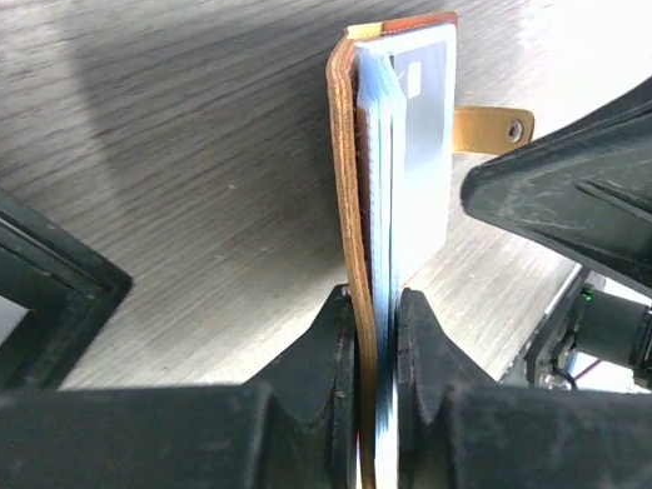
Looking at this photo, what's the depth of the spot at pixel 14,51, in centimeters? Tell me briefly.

The depth is 11.3 cm.

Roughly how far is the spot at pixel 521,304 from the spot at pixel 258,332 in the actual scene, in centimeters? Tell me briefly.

26.9 cm or so.

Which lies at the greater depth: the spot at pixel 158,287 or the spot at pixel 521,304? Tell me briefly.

The more distant is the spot at pixel 521,304.

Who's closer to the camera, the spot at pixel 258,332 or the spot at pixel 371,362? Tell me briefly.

Going with the spot at pixel 371,362.

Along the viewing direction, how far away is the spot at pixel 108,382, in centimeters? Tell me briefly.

Close to 14.9 cm.

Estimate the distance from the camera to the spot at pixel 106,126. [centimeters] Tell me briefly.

It's about 13.1 cm away.

